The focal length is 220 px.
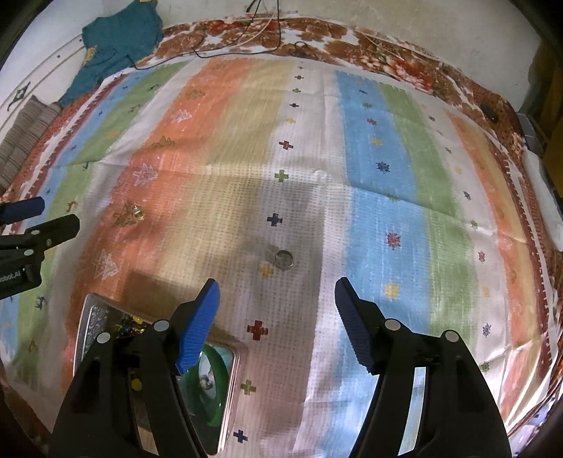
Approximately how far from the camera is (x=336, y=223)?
232mm

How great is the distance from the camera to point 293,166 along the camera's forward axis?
0.261 meters

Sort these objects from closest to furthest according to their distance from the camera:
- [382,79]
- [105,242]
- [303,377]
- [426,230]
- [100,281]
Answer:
[303,377] → [100,281] → [105,242] → [426,230] → [382,79]

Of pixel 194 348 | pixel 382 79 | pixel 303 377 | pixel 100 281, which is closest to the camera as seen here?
pixel 194 348

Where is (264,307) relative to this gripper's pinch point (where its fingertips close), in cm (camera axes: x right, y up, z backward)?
(-1.7, -3.6, -6.6)

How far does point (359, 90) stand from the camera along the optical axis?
0.380m

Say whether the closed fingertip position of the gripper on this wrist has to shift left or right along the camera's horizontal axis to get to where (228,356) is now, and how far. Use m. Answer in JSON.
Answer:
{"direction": "left", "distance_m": 0.034}

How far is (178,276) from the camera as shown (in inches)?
7.96

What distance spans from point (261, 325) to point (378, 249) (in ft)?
0.487

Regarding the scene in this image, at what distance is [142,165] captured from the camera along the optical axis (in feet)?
0.845

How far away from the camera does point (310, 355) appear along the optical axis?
171mm

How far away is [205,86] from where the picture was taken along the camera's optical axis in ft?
1.137

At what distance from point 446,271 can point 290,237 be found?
21.2 centimetres

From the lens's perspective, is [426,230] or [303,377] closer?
[303,377]

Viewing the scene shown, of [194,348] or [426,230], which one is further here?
[426,230]

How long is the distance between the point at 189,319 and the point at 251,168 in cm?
21.2

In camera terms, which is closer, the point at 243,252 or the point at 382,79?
the point at 243,252

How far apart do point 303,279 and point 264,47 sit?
2.057 feet

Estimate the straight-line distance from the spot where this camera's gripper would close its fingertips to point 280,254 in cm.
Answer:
8.8

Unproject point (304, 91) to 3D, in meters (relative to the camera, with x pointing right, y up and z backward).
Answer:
(0.046, 0.264, -0.352)

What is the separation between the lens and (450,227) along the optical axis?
246mm

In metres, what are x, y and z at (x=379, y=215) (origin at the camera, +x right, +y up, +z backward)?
(0.118, 0.018, -0.240)

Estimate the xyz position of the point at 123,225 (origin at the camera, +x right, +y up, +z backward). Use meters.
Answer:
(-0.194, 0.006, -0.217)

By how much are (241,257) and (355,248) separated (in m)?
0.120

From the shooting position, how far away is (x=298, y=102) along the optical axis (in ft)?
1.094

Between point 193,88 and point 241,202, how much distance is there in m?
0.302

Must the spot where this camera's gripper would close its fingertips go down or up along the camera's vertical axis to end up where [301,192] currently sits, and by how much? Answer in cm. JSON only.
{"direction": "up", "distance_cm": 8.0}
